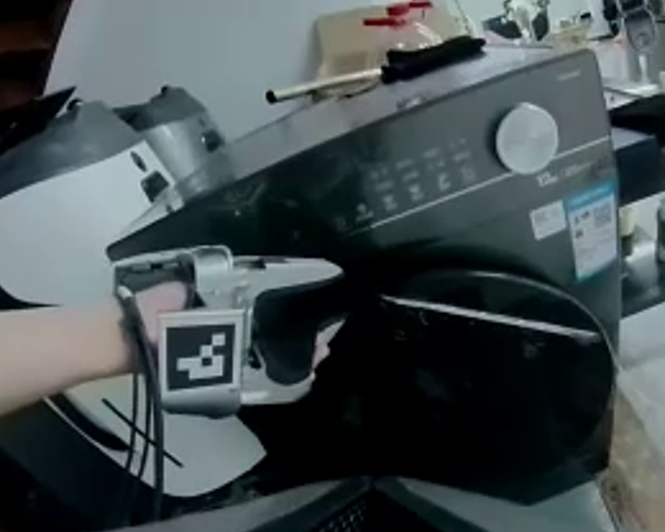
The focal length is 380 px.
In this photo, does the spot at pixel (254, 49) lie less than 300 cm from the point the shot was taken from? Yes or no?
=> Yes
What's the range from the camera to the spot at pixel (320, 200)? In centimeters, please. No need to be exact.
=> 38 cm
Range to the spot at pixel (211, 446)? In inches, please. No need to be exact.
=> 31 in
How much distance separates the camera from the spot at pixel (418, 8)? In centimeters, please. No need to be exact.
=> 95 cm
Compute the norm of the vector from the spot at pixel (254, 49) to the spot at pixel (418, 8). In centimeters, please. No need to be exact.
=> 85 cm
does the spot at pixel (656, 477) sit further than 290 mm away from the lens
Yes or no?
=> Yes
